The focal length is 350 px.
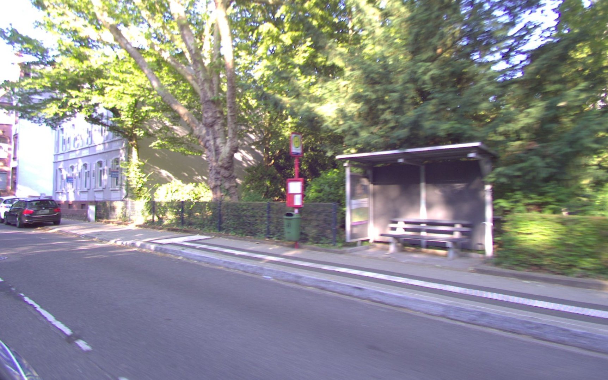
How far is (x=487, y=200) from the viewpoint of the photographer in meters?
7.98

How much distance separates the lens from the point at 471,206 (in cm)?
822

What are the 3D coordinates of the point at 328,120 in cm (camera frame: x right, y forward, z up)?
(62, 891, 171)

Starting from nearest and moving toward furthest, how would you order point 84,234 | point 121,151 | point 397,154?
point 397,154 < point 84,234 < point 121,151

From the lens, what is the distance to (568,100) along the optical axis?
6.96m

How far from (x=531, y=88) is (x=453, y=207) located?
2.90m

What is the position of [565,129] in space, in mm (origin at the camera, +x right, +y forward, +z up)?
(5325, 7325, 1191)

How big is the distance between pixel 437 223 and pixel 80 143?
90.5 feet

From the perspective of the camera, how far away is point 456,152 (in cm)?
827

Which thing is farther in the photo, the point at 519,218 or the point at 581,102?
the point at 581,102

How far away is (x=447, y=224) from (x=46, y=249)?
10.7 metres

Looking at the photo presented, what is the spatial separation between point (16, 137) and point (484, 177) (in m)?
48.2

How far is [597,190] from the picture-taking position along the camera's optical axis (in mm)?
7200

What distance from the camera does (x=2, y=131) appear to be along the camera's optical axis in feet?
130

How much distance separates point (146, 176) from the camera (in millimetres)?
22789

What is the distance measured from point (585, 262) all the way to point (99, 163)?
27309mm

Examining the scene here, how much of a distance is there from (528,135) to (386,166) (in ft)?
10.7

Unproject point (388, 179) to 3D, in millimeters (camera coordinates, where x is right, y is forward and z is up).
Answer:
(2271, 9525, 265)

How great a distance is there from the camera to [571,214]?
6.09 m

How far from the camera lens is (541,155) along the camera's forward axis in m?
7.02

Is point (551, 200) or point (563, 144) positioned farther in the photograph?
point (551, 200)

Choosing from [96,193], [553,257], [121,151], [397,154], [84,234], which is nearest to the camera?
[553,257]
